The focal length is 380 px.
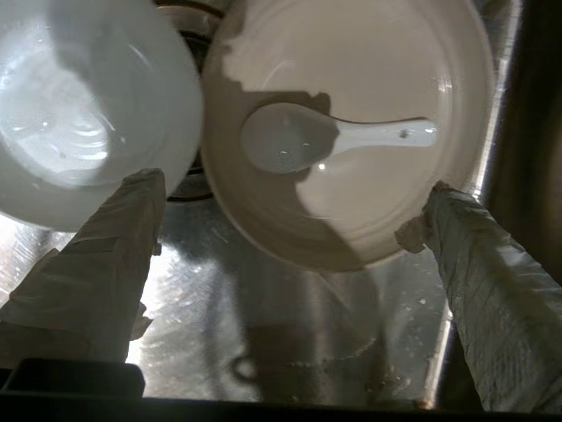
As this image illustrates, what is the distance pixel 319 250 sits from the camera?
0.239 metres

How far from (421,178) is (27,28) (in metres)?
0.231

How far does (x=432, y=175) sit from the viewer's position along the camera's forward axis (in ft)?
0.823

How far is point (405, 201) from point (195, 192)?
135mm

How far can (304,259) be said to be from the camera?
231mm

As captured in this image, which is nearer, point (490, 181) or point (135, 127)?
point (135, 127)

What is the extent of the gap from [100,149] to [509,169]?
10.55 inches

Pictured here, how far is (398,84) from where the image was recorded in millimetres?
232

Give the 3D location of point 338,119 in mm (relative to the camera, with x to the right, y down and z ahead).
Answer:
(34, -55, 231)

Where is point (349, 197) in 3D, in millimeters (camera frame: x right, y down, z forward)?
(43, -9, 243)

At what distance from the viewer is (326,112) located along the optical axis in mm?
229

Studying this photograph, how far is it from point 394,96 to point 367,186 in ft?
0.186

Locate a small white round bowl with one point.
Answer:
[54, 111]

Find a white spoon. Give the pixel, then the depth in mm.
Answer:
(328,137), 229 mm

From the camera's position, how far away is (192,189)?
0.220 metres

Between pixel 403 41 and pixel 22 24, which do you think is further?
pixel 403 41

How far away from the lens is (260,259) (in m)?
0.241

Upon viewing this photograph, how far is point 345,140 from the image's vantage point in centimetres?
23.3

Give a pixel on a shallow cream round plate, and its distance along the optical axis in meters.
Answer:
(352, 117), 0.233 meters
